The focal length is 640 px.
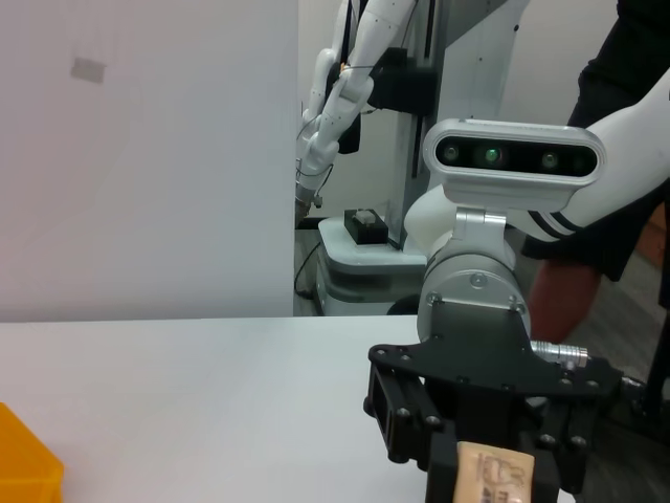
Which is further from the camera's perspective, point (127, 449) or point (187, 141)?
point (187, 141)

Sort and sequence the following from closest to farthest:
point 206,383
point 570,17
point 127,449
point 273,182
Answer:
point 127,449 < point 206,383 < point 273,182 < point 570,17

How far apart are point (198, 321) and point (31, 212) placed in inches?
8.14

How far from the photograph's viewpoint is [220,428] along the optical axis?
0.548 metres

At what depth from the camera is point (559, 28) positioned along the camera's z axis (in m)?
2.739

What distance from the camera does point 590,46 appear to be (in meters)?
2.773

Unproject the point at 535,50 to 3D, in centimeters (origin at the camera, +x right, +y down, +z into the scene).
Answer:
(89.3, -87.7, 277.3)

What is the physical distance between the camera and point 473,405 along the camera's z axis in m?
0.293

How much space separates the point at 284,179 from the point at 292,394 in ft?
0.772

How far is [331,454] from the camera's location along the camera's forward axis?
523 millimetres

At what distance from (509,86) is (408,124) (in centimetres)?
102.7

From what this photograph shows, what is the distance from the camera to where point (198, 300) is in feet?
2.427

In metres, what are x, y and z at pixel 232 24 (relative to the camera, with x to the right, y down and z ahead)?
(-0.092, -0.223, 0.622)

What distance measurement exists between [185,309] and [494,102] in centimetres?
146.2

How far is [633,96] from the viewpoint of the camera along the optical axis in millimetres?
1178

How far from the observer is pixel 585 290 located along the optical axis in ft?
4.785

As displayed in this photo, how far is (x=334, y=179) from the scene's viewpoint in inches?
108.06

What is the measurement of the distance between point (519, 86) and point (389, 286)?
4.251 ft

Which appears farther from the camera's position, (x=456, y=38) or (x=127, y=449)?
(x=456, y=38)

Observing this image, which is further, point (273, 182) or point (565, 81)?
point (565, 81)

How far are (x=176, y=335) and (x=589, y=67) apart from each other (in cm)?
96.9

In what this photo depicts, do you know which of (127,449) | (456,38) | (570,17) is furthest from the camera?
(570,17)

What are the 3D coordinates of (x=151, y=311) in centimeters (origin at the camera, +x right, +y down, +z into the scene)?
(-20.3, 6.6, 73.7)
